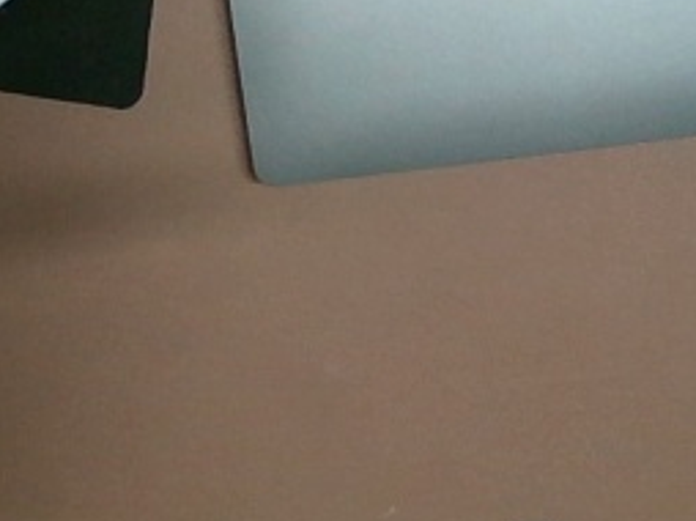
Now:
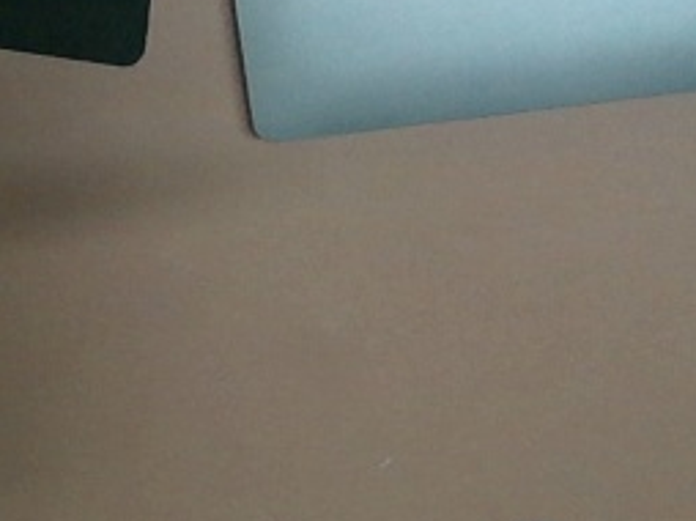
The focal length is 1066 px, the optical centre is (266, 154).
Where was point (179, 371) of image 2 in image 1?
[177, 419]
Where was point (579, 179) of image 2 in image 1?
[588, 224]
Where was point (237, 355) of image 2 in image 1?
[236, 402]
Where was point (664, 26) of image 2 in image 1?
[676, 68]
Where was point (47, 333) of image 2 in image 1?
[42, 380]
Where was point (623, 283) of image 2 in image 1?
[633, 330]
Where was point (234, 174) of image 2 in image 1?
[234, 218]
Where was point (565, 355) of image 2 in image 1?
[574, 402]
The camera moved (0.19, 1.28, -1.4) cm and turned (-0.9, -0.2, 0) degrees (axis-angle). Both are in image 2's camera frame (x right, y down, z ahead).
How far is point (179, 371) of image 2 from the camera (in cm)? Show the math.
Match in image 1: (177, 419)
Lens distortion: small
Corrected for the turn = (177, 419) rotated by (0.9, 0.2, 0) degrees = (181, 401)
Parallax in y = 401 - 371 = 30 px
Pixels from centre = 401 - 154 = 247 px
Depth = (focal length * move down - pixels from centre * move ahead) / parallax = (1066 * 1.28 - 247 * (-1.4)) / 30 = (1364.48 - (-345.8)) / 30 = 1710.28 / 30 = 57.0 cm
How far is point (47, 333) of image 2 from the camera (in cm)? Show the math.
Match in image 1: (42, 380)
Lens distortion: small
Corrected for the turn = (42, 380) rotated by (0.9, 0.2, 0) degrees = (47, 362)
Parallax in y = 362 - 333 = 29 px
Pixels from centre = 362 - 154 = 208 px
Depth = (focal length * move down - pixels from centre * move ahead) / parallax = (1066 * 1.28 - 208 * (-1.4)) / 29 = (1364.48 - (-291.2)) / 29 = 1655.68 / 29 = 57.1 cm
